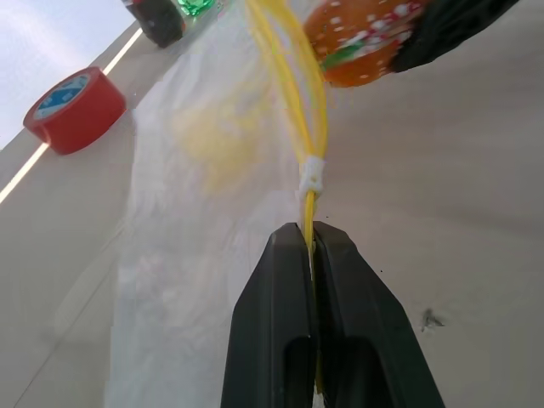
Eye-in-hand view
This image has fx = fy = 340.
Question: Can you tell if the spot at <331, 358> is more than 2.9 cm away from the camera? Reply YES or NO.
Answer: YES

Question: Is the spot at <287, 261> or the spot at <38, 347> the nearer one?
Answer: the spot at <287, 261>

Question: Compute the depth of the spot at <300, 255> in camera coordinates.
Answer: 7.4 cm

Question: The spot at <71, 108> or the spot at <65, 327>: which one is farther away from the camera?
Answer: the spot at <71, 108>

